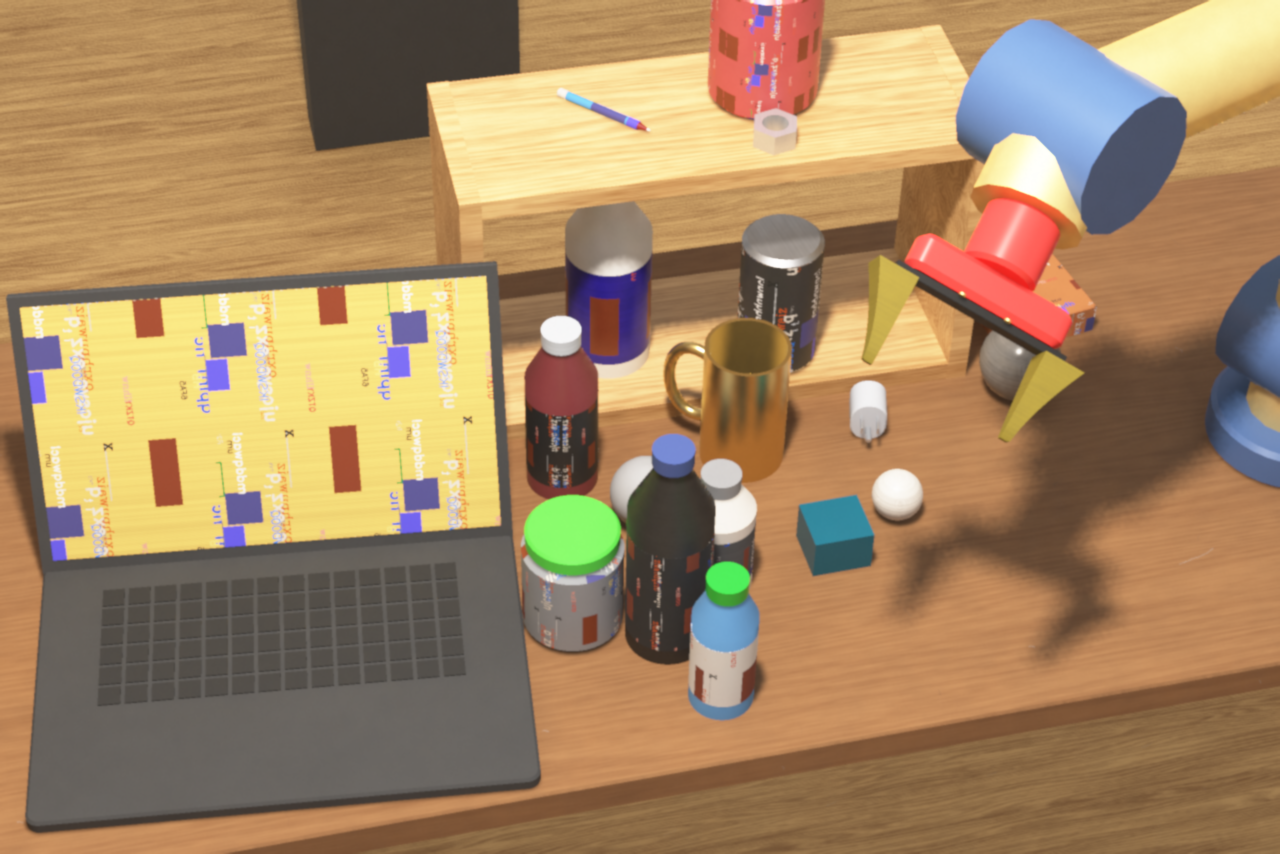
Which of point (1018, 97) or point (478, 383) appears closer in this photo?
point (1018, 97)

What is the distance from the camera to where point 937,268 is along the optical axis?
4.931 ft

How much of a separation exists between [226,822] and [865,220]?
2.026 meters

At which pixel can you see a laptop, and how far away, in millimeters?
(271, 546), 1802 millimeters

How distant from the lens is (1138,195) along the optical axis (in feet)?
5.071

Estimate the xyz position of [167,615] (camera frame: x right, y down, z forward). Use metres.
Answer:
(-0.349, 0.139, 1.757)

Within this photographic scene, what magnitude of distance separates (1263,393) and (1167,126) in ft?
1.392

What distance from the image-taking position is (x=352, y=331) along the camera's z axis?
5.742 ft

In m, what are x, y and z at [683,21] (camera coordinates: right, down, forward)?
(0.070, -0.656, 3.842)

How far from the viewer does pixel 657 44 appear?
3794 millimetres

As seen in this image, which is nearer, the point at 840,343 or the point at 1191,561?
the point at 1191,561

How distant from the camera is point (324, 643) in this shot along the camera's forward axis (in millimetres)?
1740

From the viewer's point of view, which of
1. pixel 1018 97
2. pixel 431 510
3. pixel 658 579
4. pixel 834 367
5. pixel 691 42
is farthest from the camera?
pixel 691 42

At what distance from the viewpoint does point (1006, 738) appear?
2.789m

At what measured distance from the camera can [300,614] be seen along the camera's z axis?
1760mm

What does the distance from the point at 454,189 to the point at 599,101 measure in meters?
0.153

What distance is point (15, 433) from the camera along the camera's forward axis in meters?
1.911

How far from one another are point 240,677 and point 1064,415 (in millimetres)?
703
